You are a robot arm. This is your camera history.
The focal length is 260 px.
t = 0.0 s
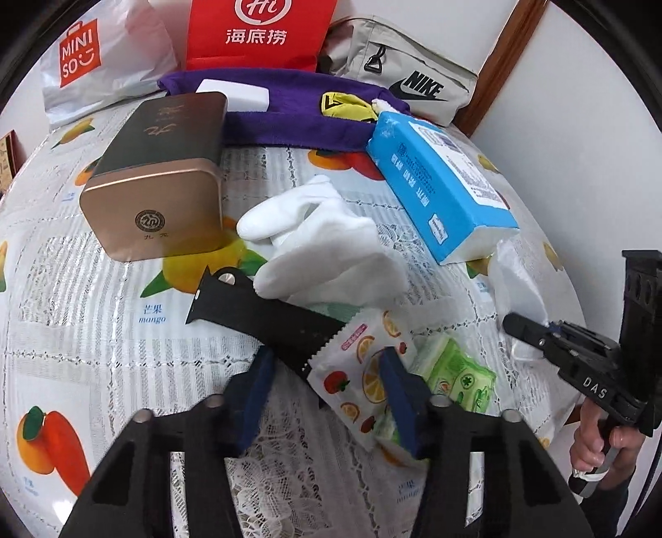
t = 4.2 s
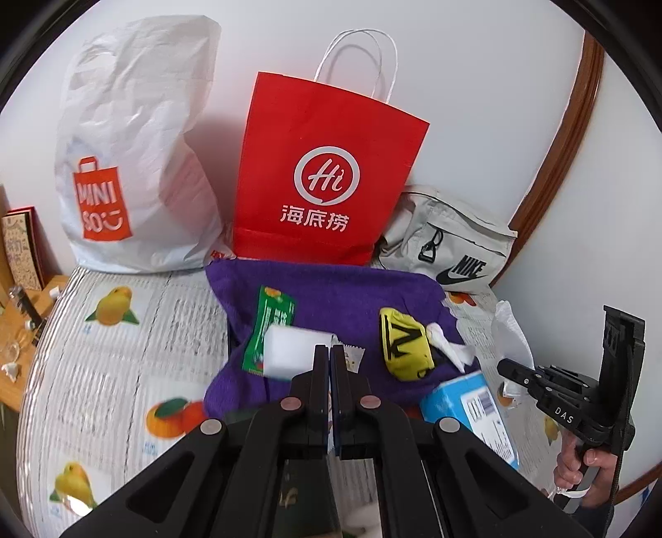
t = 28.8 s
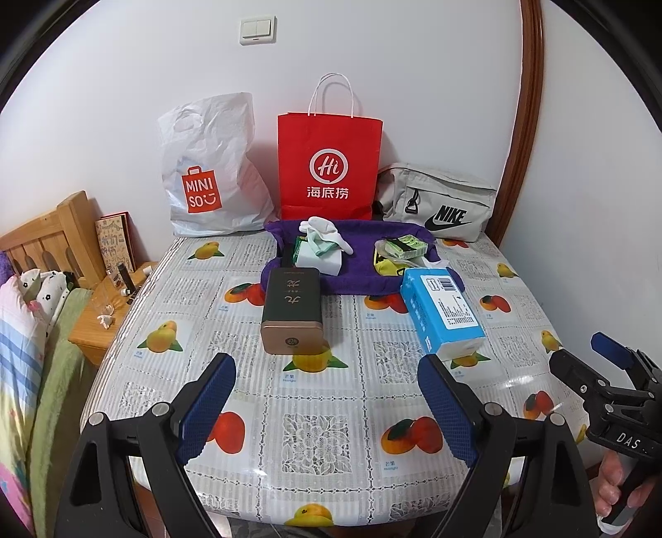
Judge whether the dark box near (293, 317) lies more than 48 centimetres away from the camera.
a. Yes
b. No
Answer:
b.
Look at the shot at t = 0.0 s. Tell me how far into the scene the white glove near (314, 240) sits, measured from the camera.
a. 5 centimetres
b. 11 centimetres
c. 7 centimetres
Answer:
b.
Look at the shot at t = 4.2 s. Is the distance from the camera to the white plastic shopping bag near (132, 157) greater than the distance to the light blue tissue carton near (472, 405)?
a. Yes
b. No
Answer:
b.
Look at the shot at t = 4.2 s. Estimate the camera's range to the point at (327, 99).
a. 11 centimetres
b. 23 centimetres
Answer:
b.
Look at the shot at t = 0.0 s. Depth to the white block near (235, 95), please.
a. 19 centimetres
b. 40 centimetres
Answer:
a.
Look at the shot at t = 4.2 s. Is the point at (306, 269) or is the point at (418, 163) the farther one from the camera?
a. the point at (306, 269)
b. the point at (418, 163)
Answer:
b.
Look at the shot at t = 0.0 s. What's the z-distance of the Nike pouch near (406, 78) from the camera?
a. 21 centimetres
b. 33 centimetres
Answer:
b.
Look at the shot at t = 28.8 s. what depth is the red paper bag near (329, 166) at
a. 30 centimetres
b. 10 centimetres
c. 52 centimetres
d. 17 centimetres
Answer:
c.
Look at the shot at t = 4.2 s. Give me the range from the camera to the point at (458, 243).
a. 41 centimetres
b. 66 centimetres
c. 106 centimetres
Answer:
a.
